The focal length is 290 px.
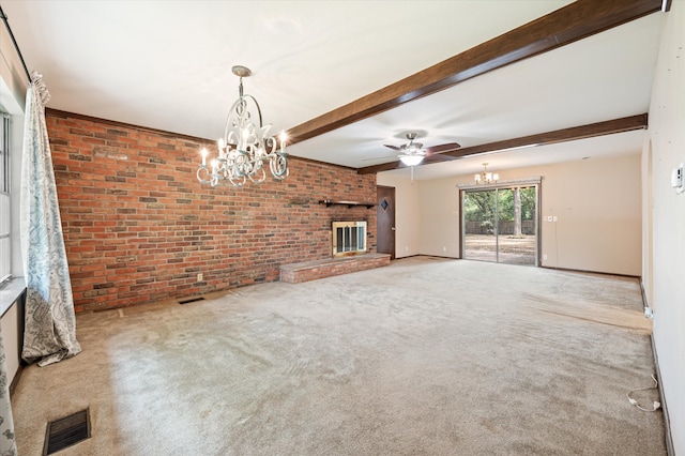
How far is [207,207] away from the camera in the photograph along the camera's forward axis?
178 inches

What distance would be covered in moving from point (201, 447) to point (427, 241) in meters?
8.06

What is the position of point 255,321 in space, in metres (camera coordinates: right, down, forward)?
(-0.96, 1.03, 3.25)

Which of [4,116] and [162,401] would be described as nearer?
[162,401]

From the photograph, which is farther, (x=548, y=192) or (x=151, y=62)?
(x=548, y=192)

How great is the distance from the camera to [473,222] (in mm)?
8812

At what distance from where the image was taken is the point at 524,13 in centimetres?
182

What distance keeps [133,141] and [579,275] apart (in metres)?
7.86

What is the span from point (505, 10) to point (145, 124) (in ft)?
13.6

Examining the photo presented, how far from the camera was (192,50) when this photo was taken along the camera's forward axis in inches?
85.7

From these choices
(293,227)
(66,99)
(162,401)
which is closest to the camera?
(162,401)

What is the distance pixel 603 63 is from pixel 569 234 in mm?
5031

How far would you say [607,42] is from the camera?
2107 mm

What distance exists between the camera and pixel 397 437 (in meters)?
1.54

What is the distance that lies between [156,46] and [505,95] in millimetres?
3096

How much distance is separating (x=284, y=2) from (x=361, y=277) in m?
4.53

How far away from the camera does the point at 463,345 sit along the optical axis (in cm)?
263

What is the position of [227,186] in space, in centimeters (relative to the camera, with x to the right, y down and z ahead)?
(-186, -67, 476)

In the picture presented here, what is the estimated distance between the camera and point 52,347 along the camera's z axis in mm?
2412

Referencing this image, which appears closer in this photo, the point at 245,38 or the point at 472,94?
the point at 245,38

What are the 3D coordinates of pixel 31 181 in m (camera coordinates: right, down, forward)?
(-2.47, -0.37, 2.34)

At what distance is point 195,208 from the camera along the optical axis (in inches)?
174

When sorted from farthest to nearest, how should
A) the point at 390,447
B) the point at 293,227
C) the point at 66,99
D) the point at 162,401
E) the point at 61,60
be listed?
the point at 293,227 → the point at 66,99 → the point at 61,60 → the point at 162,401 → the point at 390,447
